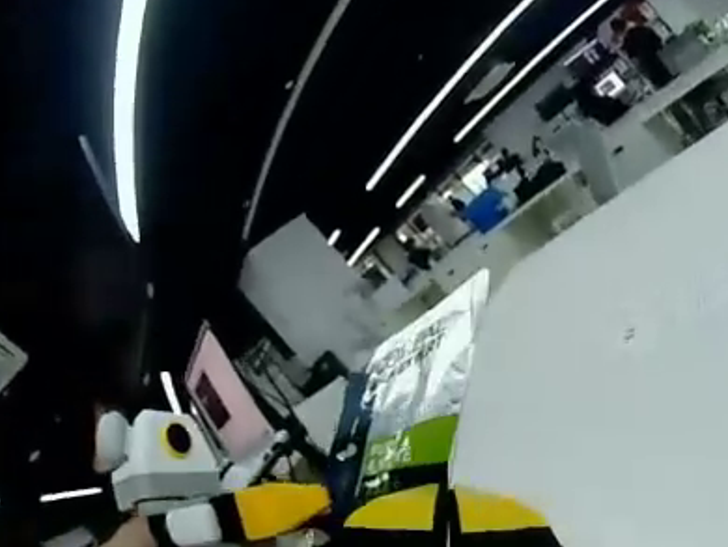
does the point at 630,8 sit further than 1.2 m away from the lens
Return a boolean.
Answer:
true
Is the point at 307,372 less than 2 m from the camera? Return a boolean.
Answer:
false
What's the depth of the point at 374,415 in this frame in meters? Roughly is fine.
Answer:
around 0.2 m
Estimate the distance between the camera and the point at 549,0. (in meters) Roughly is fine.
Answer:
around 3.5 m
